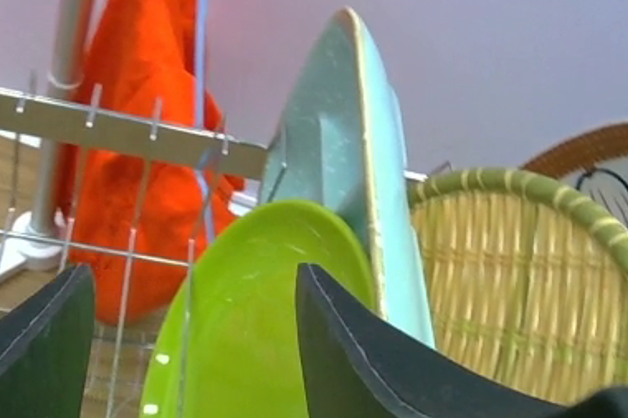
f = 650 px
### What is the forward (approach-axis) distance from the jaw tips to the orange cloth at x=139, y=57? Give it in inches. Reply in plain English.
The approach-axis offset between the TCP and the orange cloth at x=139, y=57 is 9.7 in.

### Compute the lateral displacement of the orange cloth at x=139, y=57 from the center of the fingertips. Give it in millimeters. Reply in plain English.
Measured sideways from the fingers, the position of the orange cloth at x=139, y=57 is 42 mm to the left.

